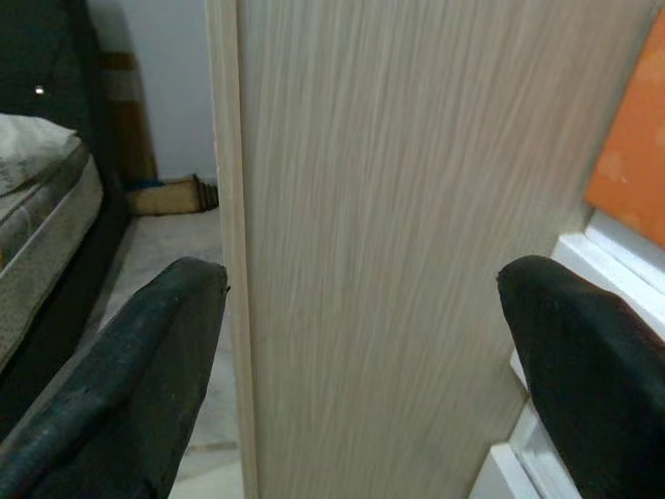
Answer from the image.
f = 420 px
camera-to-pixel [320, 272] distance ... 30 centimeters
camera-to-pale wooden panel at [416, 208] distance ... 29 centimeters
camera-to-pixel [451, 435] distance ... 44 centimeters
camera-to-pixel [257, 480] distance ... 42 centimeters
camera-to-pixel [336, 318] distance ... 32 centimeters
camera-to-pixel [549, 298] distance ... 8 centimeters
